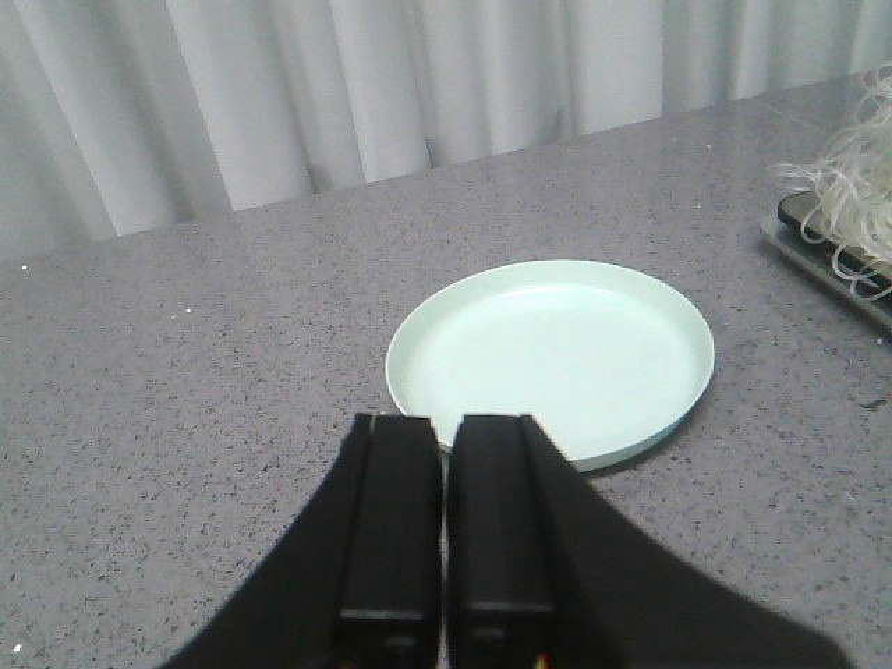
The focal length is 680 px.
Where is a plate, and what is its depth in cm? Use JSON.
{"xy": [590, 347], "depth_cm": 40.9}
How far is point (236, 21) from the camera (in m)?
0.61
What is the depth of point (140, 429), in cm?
41.7
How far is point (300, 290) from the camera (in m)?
0.53
